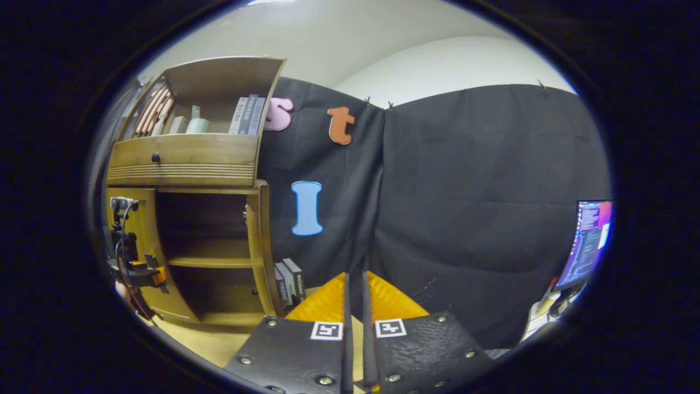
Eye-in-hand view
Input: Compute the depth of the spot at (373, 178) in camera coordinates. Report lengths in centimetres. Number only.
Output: 104
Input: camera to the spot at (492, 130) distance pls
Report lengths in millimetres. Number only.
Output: 532
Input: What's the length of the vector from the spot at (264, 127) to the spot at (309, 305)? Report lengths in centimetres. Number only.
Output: 93
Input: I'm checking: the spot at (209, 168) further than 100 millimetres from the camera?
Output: yes
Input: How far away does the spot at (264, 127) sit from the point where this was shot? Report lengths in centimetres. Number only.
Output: 75
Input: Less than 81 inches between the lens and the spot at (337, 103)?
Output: yes
